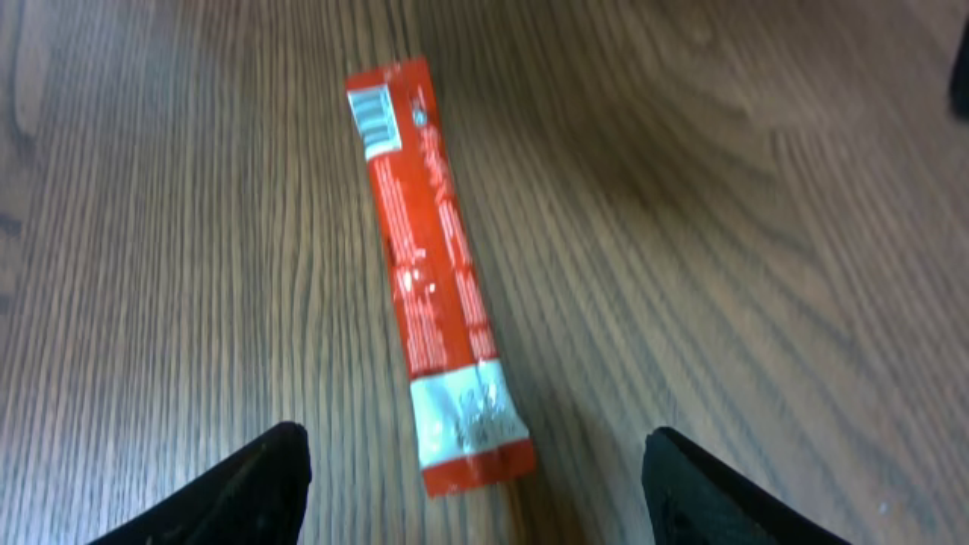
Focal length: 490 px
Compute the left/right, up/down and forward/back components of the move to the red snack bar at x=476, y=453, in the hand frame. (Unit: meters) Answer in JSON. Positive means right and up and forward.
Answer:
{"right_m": -0.001, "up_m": -0.038, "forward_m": 0.038}
